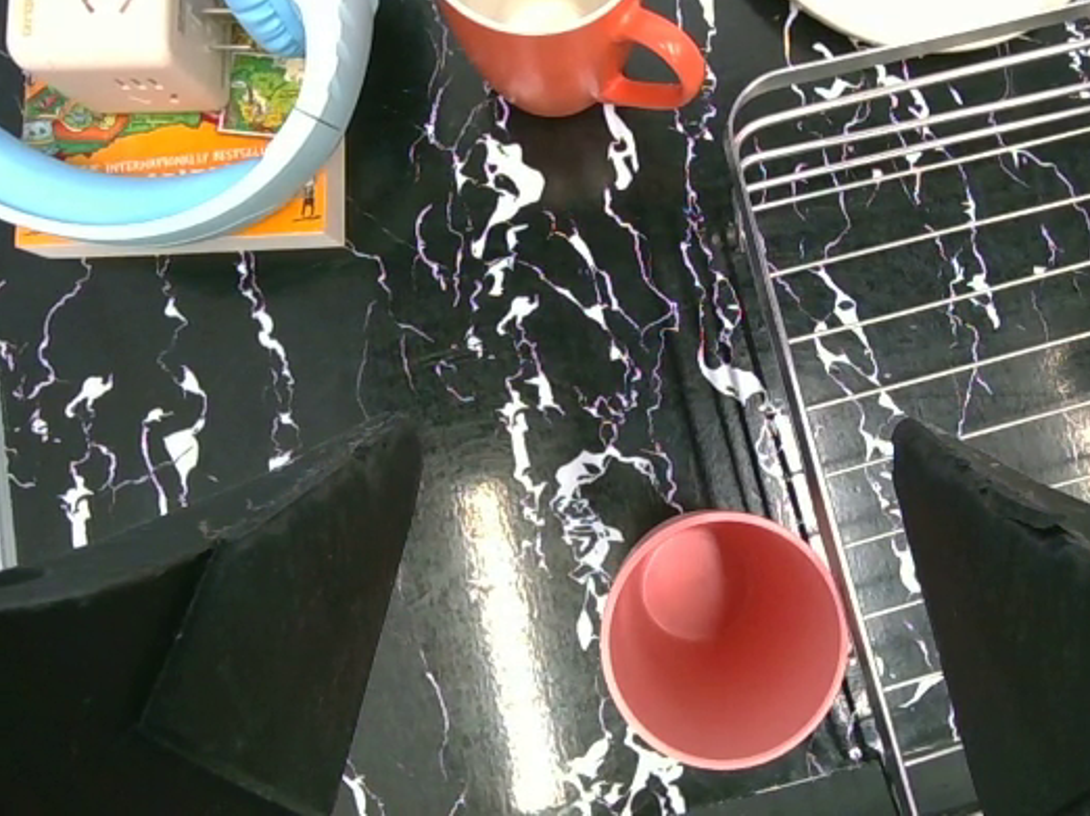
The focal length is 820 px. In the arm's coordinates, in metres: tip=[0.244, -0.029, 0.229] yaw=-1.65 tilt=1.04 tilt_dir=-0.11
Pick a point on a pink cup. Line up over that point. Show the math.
Pink cup: at (725, 641)
Where the gripper would land: (634, 449)
Gap right in the image ~ 0.039 m
Gap up in the image ~ -0.079 m
Image right, in the arm's axes = (cos(yaw), sin(yaw)) = (cos(-1.65), sin(-1.65)) = (-0.079, -0.997)
Image up, in the arm's axes = (-sin(yaw), cos(yaw)) = (0.997, -0.079)
Move = gap right * image right + gap up * image up = 0.039 * (-0.079, -0.997) + (-0.079) * (0.997, -0.079) = (-0.082, -0.033) m
New position = tip + move = (0.244, -0.029) + (-0.082, -0.033) = (0.162, -0.062) m
Distance to move = sqrt((-0.082)**2 + (-0.033)**2) = 0.088 m
Already lined up (within 0.02 m)? 0.088 >= 0.02, so no
